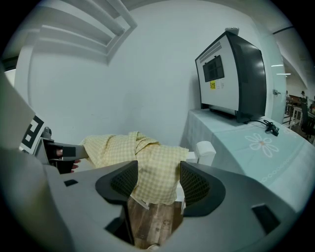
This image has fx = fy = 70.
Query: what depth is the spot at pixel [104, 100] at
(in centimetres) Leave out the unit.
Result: 77
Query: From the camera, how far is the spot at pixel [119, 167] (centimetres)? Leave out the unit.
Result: 7
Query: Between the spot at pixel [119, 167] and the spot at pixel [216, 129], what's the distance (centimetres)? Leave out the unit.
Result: 41
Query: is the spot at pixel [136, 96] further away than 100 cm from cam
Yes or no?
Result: no
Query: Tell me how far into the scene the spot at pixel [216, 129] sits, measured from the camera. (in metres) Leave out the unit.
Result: 0.31
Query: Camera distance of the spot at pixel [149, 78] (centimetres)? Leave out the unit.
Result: 75
